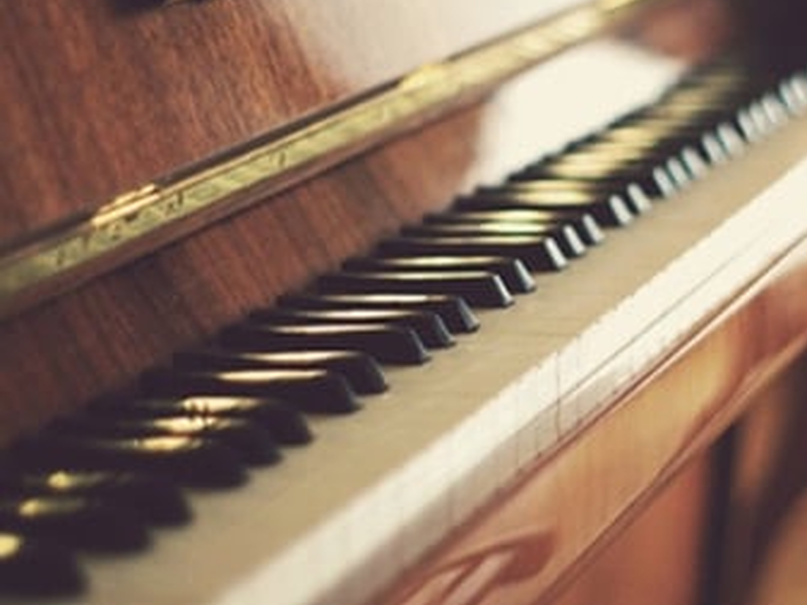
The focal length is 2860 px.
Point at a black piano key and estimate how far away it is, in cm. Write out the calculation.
Location: (138, 457)
Edges: (15, 447), (243, 466)
Size in pixels = sqrt((243 - 15)^2 + (466 - 447)^2) = 229 px
Real size ≈ 7.5 cm
Distance from the camera = focal length * real size / size in pixels = 2860 * 7.5 / 229 = 93.7 cm
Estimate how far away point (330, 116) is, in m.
1.21
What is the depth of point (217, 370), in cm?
103.5
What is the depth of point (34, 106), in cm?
103.6
